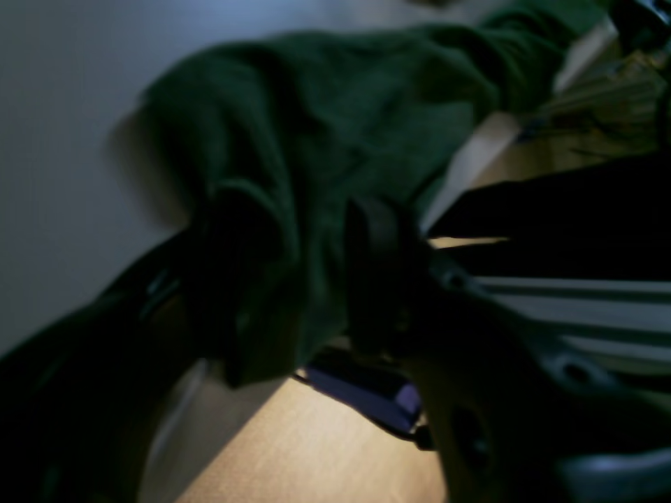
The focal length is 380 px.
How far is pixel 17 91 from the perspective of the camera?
7.5 centimetres

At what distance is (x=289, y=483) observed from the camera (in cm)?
91.4

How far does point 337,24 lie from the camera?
14.0 centimetres

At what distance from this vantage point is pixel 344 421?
102.8cm

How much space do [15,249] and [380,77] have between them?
5.22 inches

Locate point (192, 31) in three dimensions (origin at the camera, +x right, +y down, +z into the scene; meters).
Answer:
(-0.040, -0.061, 0.103)

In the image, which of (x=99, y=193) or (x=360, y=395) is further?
(x=360, y=395)

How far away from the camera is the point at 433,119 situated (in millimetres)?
173

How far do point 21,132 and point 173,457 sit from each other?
0.295 feet

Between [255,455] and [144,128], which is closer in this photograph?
[144,128]

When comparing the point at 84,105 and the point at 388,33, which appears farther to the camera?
the point at 388,33

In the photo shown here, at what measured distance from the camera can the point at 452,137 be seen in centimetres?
18.0

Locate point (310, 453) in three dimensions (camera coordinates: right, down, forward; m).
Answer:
(-0.065, 0.511, 0.952)

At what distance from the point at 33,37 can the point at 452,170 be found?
0.167 m

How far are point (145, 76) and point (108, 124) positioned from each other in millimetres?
16

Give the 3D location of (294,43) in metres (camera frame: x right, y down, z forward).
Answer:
(-0.014, -0.067, 0.123)

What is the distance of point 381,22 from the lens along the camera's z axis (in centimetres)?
15.6

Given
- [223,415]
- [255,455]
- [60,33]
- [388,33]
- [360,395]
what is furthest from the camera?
[255,455]

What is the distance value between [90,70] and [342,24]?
0.093 metres

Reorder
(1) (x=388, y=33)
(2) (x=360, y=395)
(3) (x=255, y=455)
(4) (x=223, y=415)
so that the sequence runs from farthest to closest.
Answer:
(3) (x=255, y=455) > (2) (x=360, y=395) > (1) (x=388, y=33) > (4) (x=223, y=415)

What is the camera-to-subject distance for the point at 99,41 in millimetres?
85

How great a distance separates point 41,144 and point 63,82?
0.050 feet

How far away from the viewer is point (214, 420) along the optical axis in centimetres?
10.9
